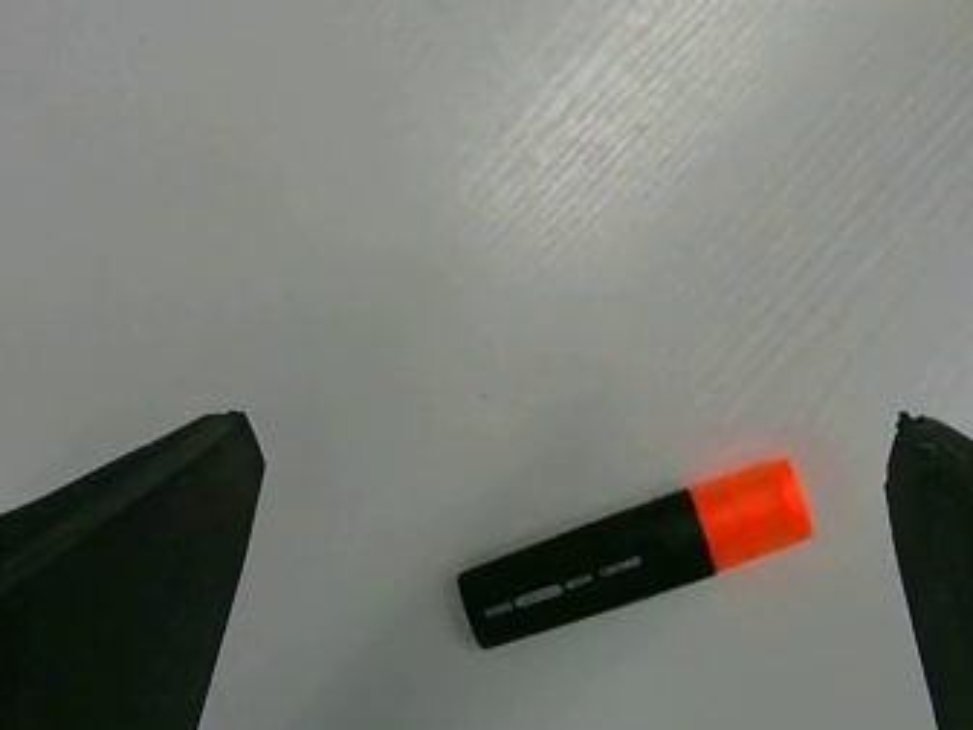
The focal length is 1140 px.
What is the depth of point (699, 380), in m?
0.346
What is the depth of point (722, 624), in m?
0.349
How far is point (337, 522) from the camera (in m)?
0.332
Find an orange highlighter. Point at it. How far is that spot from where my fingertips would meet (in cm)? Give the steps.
Where the fingertips would meet: at (561, 443), depth ≈ 14.9 cm
Orange highlighter: at (690, 534), depth ≈ 33.1 cm
Forward = object depth − fingertip depth = 33.1 − 14.9 = 18.2 cm
Right of the fingertips ≈ 2.9 cm
Down from the fingertips ≈ 4.9 cm
Total distance = √(forward² + right² + down²) = √(18.2² + 2.9² + 4.9²) = 19.1 cm
